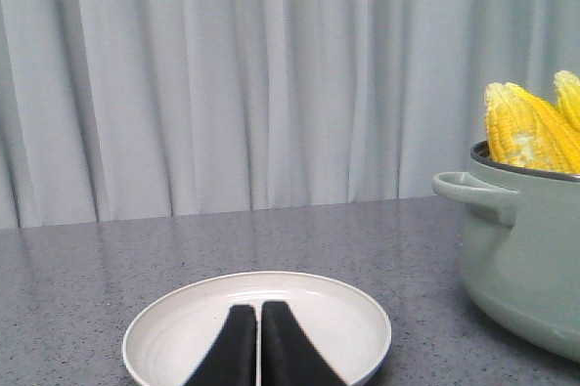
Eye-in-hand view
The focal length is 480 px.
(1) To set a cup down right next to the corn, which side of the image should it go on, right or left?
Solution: right
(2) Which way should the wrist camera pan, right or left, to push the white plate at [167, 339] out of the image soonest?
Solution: right
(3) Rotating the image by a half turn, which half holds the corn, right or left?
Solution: left
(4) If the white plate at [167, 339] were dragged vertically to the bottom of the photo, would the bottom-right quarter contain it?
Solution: no
